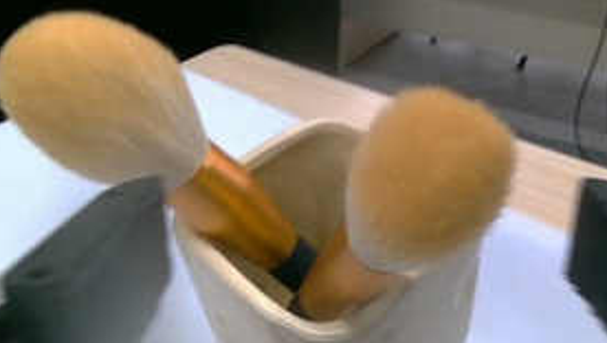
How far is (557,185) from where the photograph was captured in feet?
1.07

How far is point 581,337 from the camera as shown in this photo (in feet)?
0.71

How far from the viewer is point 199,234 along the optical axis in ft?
0.48

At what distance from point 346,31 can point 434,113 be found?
1719mm

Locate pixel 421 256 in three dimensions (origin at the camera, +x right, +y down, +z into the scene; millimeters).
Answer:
(21, 15, 86)

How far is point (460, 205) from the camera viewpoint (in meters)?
0.08

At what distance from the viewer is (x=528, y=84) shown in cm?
158.2

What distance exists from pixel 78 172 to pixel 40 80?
0.03 metres

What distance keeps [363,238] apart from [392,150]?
0.02m

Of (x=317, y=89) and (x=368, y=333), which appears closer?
(x=368, y=333)

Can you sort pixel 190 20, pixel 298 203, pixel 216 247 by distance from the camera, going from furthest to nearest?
pixel 190 20 > pixel 298 203 > pixel 216 247

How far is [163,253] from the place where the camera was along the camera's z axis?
0.292 feet

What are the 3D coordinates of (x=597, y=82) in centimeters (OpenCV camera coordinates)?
(83.3, -25.3, 131.0)

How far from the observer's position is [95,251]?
6.7 cm

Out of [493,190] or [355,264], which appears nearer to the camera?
[493,190]

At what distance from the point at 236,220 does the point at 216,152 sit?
0.02 m

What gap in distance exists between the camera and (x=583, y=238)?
8.8cm

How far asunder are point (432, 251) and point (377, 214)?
12 mm

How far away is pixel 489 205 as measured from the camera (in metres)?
0.09

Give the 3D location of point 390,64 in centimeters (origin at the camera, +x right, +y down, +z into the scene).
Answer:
(33.5, -41.0, 182.0)

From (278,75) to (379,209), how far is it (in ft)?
1.46

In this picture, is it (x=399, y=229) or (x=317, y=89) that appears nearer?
(x=399, y=229)

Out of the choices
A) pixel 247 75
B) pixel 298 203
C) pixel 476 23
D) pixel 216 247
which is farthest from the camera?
pixel 476 23
